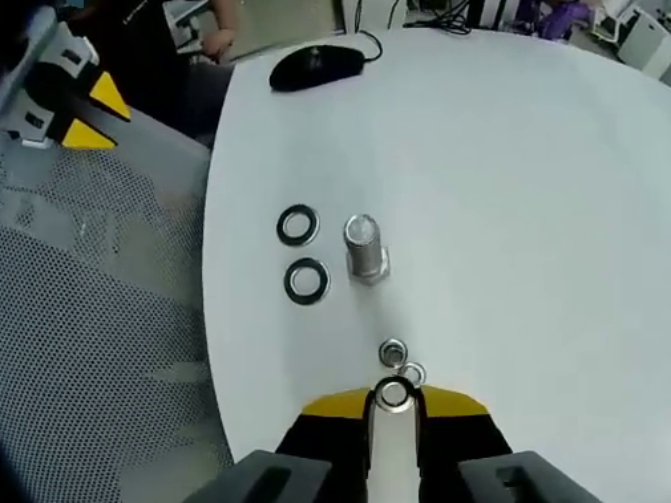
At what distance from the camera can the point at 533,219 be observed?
0.621 ft

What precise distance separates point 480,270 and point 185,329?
26.1 cm

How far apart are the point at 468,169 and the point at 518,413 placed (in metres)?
0.204

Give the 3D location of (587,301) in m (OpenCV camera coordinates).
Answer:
(0.204, 0.039, 0.158)

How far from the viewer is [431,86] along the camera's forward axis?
25.3cm

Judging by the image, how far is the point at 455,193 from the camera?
8.23 inches

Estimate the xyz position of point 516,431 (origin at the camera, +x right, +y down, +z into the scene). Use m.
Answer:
(0.128, 0.134, 0.143)

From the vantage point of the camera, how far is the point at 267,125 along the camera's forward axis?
0.274m

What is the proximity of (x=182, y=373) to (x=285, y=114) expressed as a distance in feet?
0.899

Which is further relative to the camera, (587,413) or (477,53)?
(477,53)

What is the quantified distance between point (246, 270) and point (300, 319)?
0.063 meters

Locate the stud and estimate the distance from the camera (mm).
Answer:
(392, 352), 180 mm

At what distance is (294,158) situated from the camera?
25.0 cm

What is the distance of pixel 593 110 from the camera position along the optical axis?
21.1 centimetres

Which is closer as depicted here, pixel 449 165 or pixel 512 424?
pixel 512 424

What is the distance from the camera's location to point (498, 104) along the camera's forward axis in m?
0.232

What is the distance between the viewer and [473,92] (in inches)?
9.56
